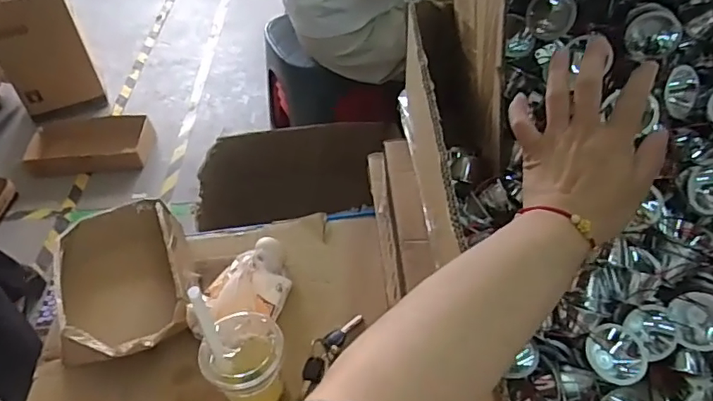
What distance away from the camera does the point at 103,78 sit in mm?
1932

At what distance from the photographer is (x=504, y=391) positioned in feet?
1.049

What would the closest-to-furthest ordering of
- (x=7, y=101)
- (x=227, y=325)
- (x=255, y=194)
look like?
(x=227, y=325) → (x=255, y=194) → (x=7, y=101)

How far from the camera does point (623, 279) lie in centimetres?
40.0

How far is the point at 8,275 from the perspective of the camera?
137.5cm

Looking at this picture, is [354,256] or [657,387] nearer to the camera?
[657,387]

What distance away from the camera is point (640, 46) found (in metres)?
0.445

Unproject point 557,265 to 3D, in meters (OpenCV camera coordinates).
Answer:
(0.124, 0.040, 0.336)

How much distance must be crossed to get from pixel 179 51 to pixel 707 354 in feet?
6.624

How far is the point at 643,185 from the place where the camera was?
0.361 metres

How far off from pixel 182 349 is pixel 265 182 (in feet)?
1.653

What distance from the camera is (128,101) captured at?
1.933 m

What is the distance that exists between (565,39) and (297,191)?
760mm

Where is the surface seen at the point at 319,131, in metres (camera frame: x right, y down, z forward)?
(-0.080, -0.149, 1.156)

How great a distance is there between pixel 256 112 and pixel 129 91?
504mm

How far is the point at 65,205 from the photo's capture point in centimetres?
168.4

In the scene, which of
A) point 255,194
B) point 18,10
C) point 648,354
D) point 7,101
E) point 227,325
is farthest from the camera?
point 7,101

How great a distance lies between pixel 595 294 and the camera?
41.0 centimetres

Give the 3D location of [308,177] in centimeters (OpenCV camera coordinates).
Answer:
(-10.4, -4.9, 115.6)

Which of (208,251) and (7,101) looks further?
(7,101)

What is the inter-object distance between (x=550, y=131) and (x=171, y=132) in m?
1.619

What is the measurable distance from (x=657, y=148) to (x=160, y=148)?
5.416 ft

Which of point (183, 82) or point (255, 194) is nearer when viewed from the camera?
point (255, 194)
